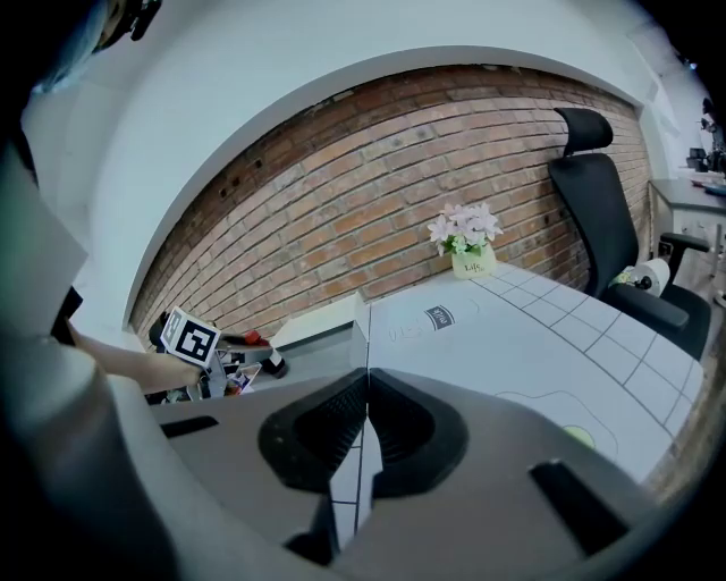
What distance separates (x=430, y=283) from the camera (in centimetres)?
52.4

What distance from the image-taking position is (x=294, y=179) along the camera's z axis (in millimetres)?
493

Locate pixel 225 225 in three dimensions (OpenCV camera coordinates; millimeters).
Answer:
(-567, -247, 554)

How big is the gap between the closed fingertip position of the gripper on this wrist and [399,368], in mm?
195

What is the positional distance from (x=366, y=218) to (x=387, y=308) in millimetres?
286

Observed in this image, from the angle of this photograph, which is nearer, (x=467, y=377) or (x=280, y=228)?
(x=467, y=377)

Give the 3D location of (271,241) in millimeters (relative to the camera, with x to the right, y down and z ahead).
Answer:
(-340, -164, 562)

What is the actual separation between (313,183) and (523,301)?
638mm

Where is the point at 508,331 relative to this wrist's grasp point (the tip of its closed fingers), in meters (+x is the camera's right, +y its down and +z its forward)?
(0.235, 0.020, 0.116)

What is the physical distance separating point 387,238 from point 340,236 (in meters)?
0.15

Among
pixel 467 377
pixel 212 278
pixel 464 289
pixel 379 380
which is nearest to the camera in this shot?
pixel 379 380

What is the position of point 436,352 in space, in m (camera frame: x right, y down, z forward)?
(0.118, 0.111, 0.267)

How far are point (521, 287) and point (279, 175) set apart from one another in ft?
2.49

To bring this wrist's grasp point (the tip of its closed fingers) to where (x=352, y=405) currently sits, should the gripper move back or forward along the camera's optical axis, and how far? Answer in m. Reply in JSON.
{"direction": "back", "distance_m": 0.019}

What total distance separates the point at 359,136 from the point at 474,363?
2.135 ft

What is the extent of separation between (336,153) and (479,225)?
1.535 feet

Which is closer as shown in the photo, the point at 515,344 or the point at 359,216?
the point at 515,344

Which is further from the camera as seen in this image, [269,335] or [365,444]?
[269,335]

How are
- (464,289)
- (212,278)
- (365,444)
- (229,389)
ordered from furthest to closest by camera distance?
1. (229,389)
2. (212,278)
3. (464,289)
4. (365,444)

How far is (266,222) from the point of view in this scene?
1.782 feet

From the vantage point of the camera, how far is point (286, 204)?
0.52 metres

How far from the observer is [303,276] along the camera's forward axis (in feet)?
1.94

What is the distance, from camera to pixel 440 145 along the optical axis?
1.401 ft

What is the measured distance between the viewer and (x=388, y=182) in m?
0.48

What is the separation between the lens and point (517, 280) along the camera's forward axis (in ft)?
1.04

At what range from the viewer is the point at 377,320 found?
459mm

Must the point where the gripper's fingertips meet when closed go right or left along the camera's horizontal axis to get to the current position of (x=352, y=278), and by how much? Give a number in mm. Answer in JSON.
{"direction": "left", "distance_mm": 40}
